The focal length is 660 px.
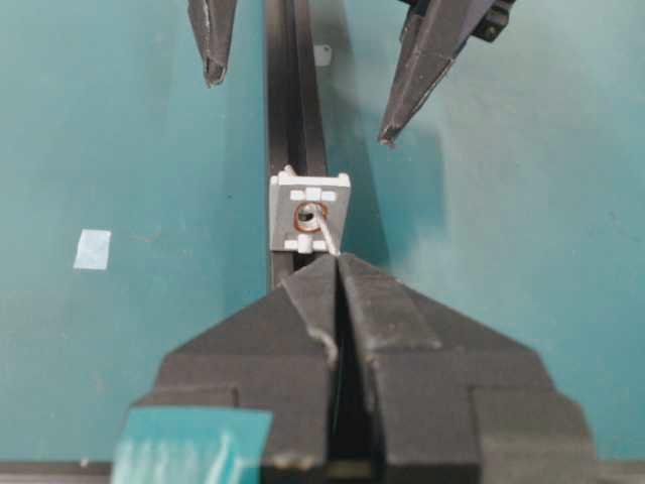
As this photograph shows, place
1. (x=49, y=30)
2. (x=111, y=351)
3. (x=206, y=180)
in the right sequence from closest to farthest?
(x=111, y=351)
(x=206, y=180)
(x=49, y=30)

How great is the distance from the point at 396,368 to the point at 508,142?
0.786 ft

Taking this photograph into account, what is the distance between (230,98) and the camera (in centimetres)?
29.5

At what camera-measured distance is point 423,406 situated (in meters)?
0.076

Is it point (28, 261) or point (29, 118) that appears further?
point (29, 118)

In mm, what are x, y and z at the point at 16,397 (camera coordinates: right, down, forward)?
(-88, 43, 190)

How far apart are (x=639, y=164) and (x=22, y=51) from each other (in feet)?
0.943

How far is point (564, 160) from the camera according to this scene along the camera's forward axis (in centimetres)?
29.6

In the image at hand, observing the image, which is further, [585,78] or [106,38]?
[585,78]

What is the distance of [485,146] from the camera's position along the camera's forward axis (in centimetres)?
29.6

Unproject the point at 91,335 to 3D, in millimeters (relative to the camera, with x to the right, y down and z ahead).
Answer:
(-72, 27, 207)

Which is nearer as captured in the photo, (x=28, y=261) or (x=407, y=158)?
(x=28, y=261)

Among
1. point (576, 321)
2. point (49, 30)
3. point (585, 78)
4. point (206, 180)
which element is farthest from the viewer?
point (585, 78)

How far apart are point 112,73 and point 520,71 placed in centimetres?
20.4

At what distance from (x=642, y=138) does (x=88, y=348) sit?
26.7 centimetres

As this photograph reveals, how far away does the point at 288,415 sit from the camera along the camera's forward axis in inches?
2.87

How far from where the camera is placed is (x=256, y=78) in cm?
30.8

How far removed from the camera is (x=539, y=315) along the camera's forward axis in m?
0.235

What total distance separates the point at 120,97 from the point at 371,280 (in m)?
0.203

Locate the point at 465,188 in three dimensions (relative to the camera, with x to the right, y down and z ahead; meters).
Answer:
(0.062, -0.027, 0.276)

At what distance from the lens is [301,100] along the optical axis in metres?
0.238

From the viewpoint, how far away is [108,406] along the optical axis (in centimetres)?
19.2

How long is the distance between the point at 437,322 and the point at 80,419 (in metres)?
0.131
